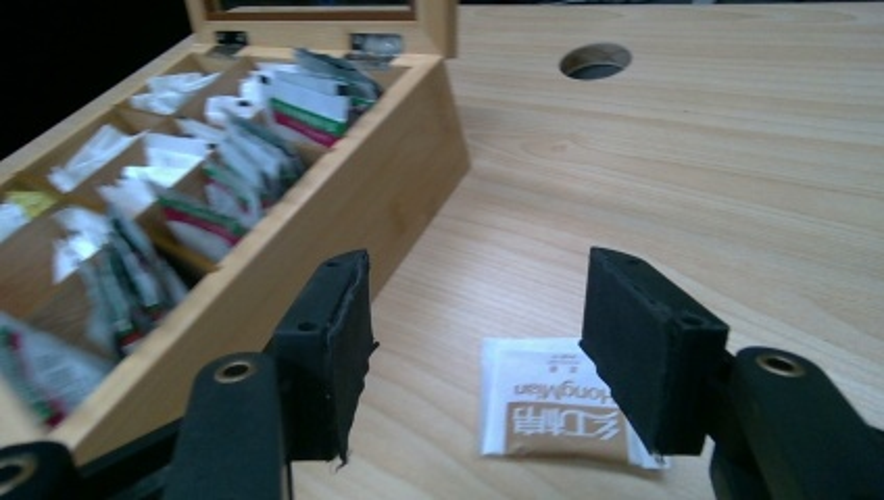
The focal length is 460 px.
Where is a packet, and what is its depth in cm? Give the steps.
Position in the image: (551, 411)
Edge pixels: (574, 457), (576, 339)
Size in the image = sqrt((576 - 574)^2 + (457 - 339)^2) = 118 px
True size ≈ 4.7 cm
Depth = focal length * true size / size in the image = 460 * 4.7 / 118 = 18.3 cm
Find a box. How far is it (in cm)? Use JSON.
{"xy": [370, 192], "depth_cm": 21.3}
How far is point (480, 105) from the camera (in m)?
0.33
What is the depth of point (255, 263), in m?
0.17
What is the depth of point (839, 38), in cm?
27.6
